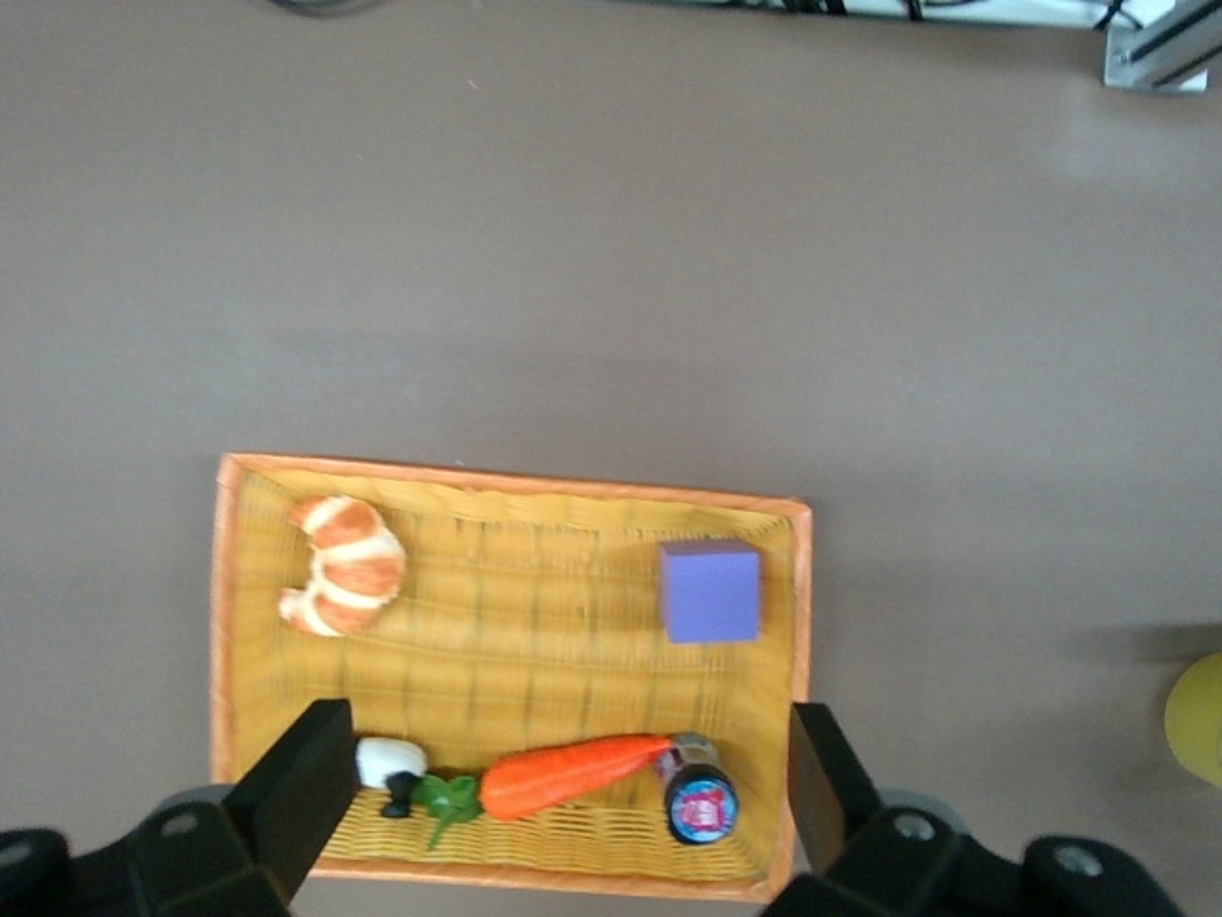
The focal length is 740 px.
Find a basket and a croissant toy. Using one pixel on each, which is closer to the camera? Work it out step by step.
Basket: at (520, 639), depth ≈ 55.9 cm
Croissant toy: at (358, 562), depth ≈ 50.2 cm
Compare the depths: 50.2 < 55.9
Answer: croissant toy
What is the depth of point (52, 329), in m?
0.537
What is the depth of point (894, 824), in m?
0.105
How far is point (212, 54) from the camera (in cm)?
53.4
